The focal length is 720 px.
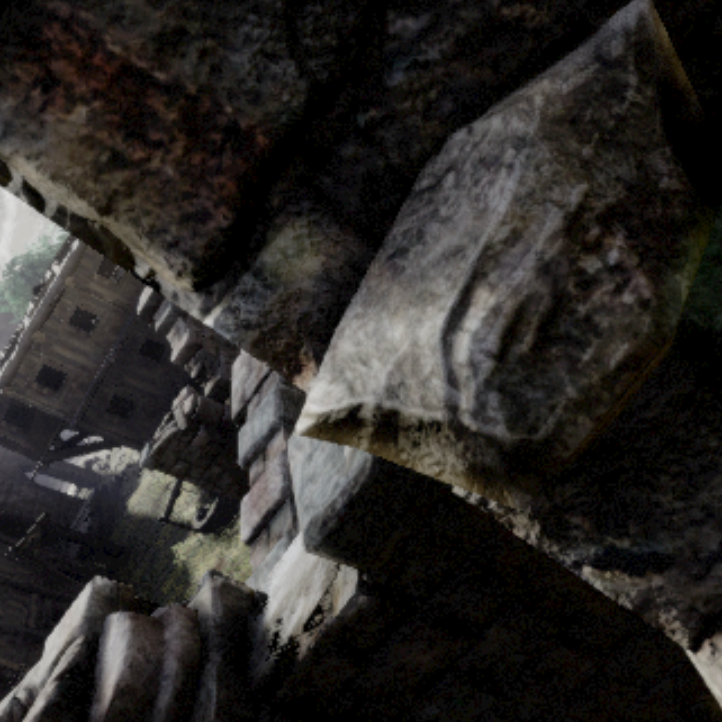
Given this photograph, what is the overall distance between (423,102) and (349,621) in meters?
3.52

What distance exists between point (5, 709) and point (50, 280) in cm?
2606

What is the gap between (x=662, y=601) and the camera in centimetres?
127

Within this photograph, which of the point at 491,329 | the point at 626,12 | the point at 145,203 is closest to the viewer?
the point at 491,329

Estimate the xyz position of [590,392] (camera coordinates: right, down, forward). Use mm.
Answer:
(273, 32, 852)

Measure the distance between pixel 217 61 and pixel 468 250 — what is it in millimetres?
481

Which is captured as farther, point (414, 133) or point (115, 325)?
point (115, 325)

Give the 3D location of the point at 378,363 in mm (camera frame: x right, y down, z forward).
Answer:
(27, -3, 986)

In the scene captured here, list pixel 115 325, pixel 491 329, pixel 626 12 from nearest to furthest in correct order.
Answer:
pixel 491 329
pixel 626 12
pixel 115 325

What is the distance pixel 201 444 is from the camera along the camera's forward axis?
15497 mm

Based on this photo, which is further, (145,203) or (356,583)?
(356,583)

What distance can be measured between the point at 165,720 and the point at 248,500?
3672 millimetres

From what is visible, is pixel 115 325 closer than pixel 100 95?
No

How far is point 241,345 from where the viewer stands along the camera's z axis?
3.89ft

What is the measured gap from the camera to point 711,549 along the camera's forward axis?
1.22 metres

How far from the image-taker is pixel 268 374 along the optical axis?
9.13 m

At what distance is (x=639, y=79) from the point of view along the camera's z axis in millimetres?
905

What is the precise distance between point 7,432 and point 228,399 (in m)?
15.4

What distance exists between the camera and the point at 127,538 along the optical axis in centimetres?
3201

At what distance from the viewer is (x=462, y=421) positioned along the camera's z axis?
2.95 feet

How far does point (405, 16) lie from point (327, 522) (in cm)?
286

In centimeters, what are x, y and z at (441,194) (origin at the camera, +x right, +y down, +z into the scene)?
(11, -23, 96)

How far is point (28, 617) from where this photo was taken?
23978mm
